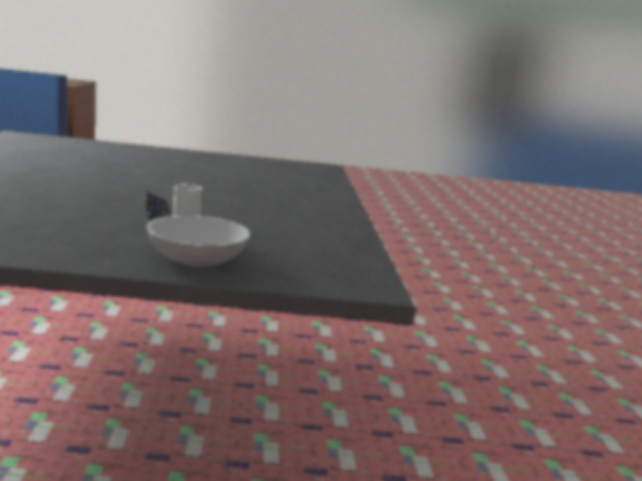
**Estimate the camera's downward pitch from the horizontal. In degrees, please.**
16 deg

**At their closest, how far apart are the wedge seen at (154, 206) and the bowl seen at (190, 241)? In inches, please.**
3.3 inches

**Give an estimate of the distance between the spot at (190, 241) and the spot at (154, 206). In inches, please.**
5.9 inches

